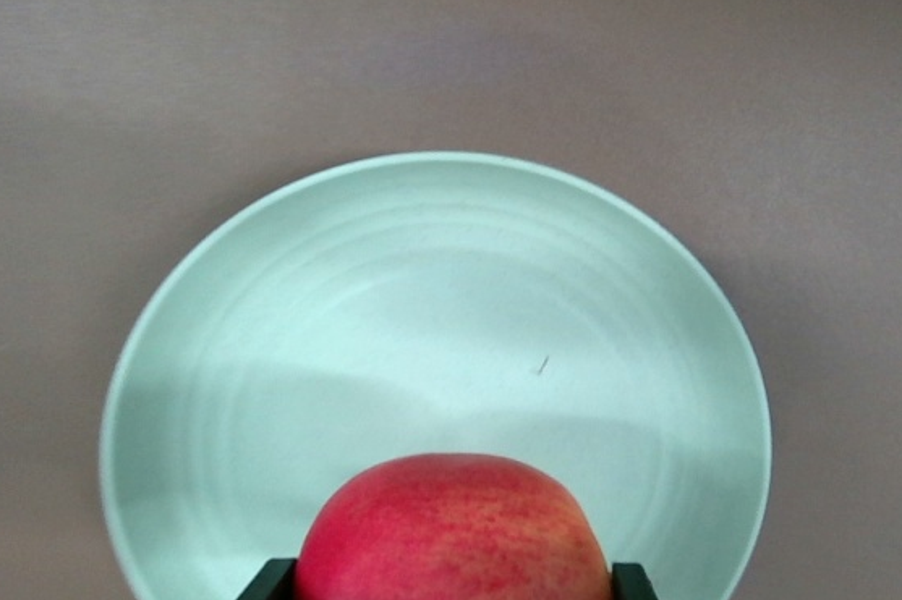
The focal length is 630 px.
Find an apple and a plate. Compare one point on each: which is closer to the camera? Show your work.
Apple: at (455, 589), depth ≈ 11.8 cm
Plate: at (420, 301), depth ≈ 21.7 cm
Compare the depths: 11.8 < 21.7
Closer to the camera: apple
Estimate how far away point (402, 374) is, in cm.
22.4
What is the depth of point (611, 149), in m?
0.213
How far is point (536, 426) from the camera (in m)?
0.233
